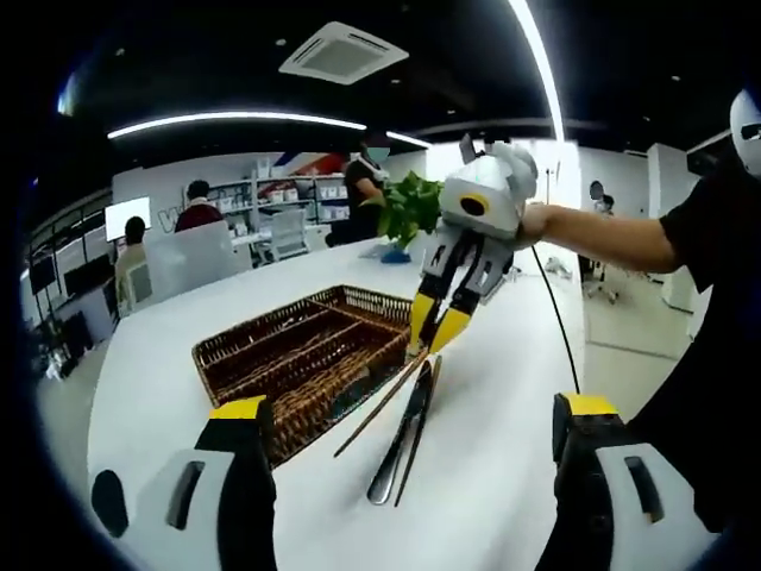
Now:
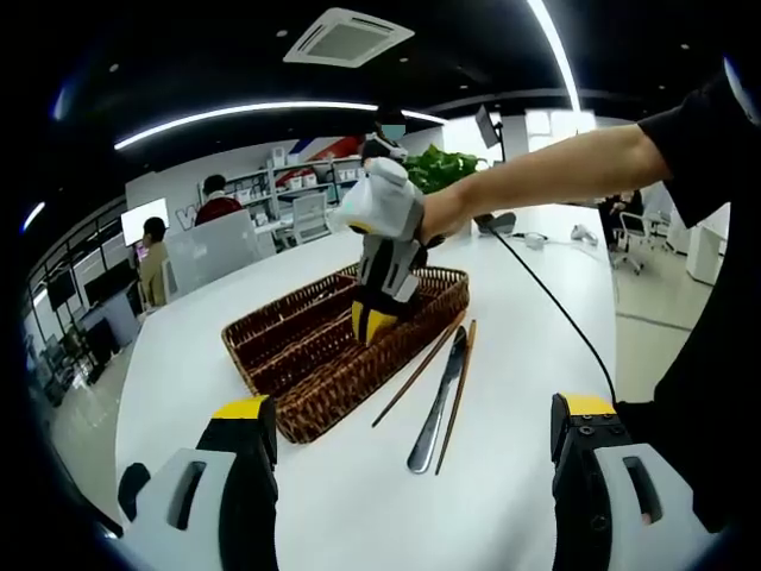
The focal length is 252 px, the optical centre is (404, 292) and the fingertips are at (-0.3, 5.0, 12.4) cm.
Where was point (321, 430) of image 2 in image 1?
[285, 456]
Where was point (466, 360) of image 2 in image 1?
[429, 394]
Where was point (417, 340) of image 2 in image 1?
[381, 375]
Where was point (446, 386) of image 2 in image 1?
[408, 420]
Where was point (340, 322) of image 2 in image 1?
[308, 351]
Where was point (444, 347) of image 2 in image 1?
[408, 381]
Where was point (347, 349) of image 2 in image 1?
[313, 378]
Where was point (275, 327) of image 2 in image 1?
[244, 350]
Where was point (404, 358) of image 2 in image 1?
[367, 392]
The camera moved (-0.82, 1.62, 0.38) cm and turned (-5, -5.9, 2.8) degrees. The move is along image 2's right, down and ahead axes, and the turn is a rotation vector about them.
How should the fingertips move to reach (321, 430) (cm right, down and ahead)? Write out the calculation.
In image 1: (285, 456)
Lens distortion: too large to triangulate
Depth ≈ 21.0 cm
Right of the camera ≈ -8.1 cm
Down from the camera ≈ 13.4 cm
From the fingertips = (right, down, depth) - fingertips = (-8.1, 13.4, 21.0) - (-0.3, 5.0, 12.4) = (-7.8, 8.4, 8.6) cm
Would the fingertips close on that exact spot? no
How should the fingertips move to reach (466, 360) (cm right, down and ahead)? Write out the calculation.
In image 1: (429, 394)
Lens distortion: too large to triangulate
Depth ≈ 28.7 cm
Right of the camera ≈ 7.4 cm
Down from the camera ≈ 8.0 cm
From the fingertips = (right, down, depth) - fingertips = (7.4, 8.0, 28.7) - (-0.3, 5.0, 12.4) = (7.7, 3.0, 16.3) cm
Would the fingertips close on that exact spot? no
